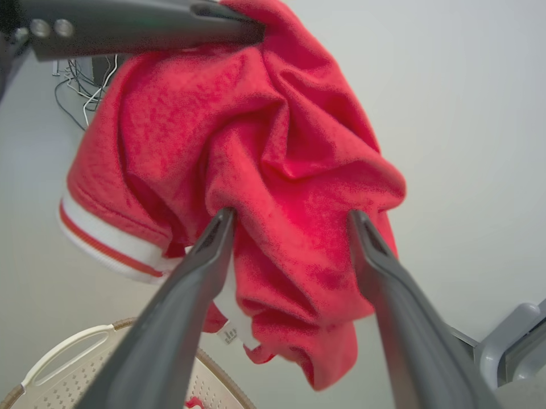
Question: Is the spot at pixel [339, 310] or is the cream basket @ [74, 347] the farther one from the camera?
[a] the spot at pixel [339, 310]
[b] the cream basket @ [74, 347]
Answer: [b]

Question: I need the actual distance from the spot at pixel [79, 212] to the cream basket @ [74, 347], not the on-screen one.
[a] 38.9 cm
[b] 19.1 cm
Answer: [a]

Question: Under 100 cm from the camera, the spot at pixel [473, 237]?
[a] No
[b] Yes
Answer: [b]

Question: Is the camera more than 20 cm away from the spot at pixel [79, 212]?
[a] Yes
[b] No
Answer: [b]

